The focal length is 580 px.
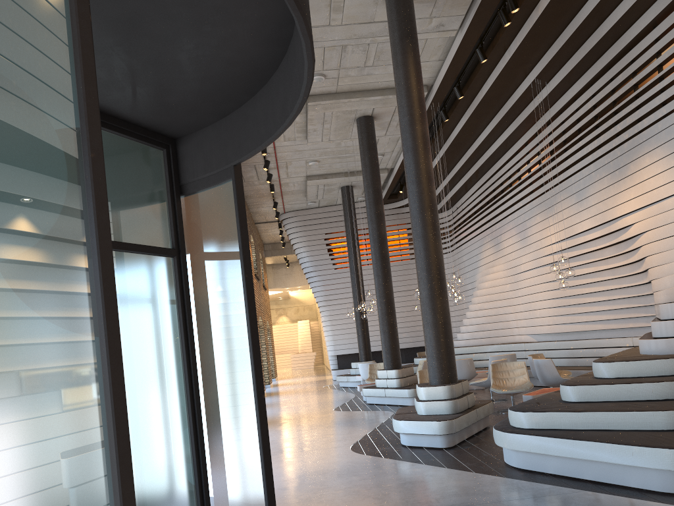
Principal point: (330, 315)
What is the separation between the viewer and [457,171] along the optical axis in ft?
51.3

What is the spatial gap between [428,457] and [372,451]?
2.99 feet

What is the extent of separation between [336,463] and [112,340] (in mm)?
6044

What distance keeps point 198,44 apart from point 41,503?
2.13 metres

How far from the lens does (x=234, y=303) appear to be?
3309 millimetres

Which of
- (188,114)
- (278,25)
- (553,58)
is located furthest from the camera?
(553,58)

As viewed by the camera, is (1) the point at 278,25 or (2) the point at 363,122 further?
(2) the point at 363,122

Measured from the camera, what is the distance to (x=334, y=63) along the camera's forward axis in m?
9.96

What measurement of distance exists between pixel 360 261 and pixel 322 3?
9910mm

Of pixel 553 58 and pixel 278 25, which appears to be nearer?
pixel 278 25

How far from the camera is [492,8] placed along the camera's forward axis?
8.42 meters

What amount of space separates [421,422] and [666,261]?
13.8 ft

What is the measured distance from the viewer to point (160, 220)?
3.35m

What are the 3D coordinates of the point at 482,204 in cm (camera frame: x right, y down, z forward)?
(418, -305, 1591)

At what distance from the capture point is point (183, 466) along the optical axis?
10.8 ft

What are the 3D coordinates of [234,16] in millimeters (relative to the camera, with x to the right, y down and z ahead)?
(-374, -1171, 2270)

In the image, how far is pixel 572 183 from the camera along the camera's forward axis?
415 inches

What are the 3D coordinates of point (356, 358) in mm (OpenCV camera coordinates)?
(952, 1536, 21126)

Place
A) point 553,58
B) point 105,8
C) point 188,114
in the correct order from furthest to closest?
1. point 553,58
2. point 188,114
3. point 105,8

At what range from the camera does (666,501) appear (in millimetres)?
4235

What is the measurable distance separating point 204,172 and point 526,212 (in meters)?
10.7

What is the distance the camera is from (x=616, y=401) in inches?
217

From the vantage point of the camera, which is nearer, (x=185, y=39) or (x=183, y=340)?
(x=185, y=39)
